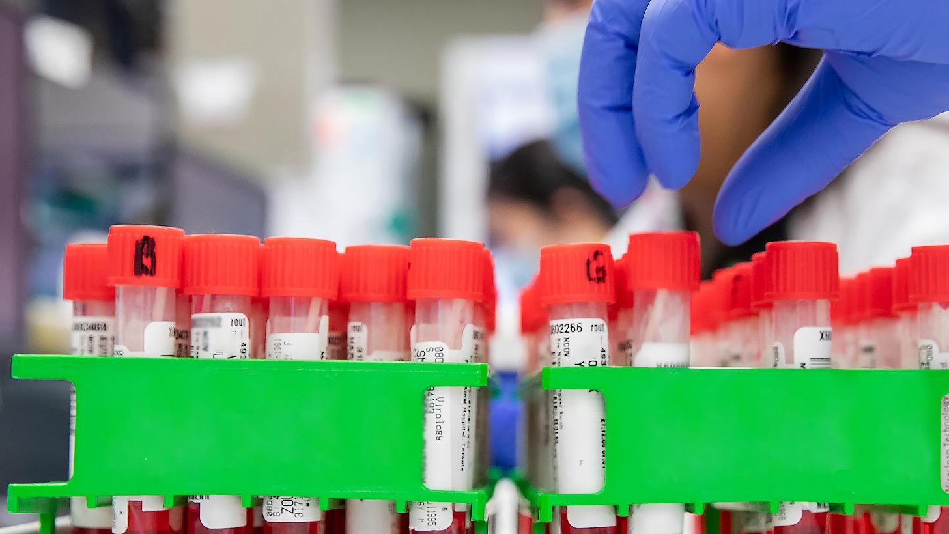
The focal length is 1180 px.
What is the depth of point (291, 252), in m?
0.279
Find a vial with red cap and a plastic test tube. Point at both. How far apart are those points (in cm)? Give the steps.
Vial with red cap: at (761, 306), depth ≈ 29.9 cm
Plastic test tube: at (622, 314), depth ≈ 29.7 cm
Difference in the image plane ≈ 3.5 cm
Depth difference = 29.9 − 29.7 = 0.2 cm
Straight-line distance = √(difference in the image plane² + depth difference²) = √(3.5² + 0.2²) = 3.5 cm
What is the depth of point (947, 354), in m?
0.284
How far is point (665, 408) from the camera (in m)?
0.274
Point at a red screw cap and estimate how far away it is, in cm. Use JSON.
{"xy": [446, 269], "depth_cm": 27.9}
